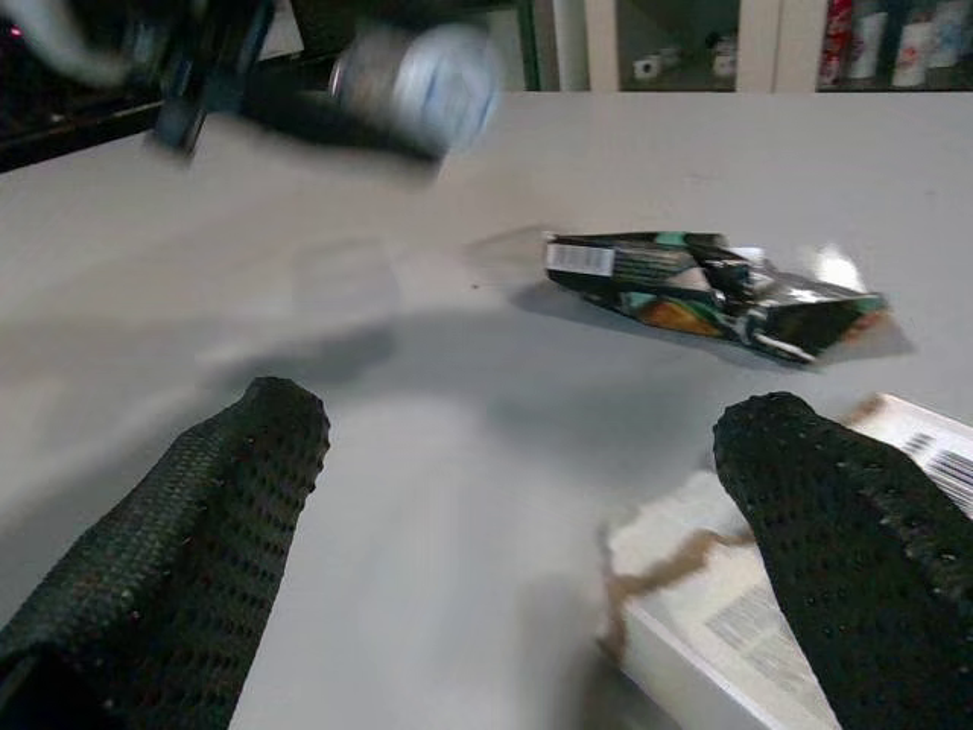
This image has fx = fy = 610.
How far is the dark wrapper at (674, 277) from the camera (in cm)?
23.1
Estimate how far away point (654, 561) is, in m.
0.144
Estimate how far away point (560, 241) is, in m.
0.260
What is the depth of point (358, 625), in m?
0.149
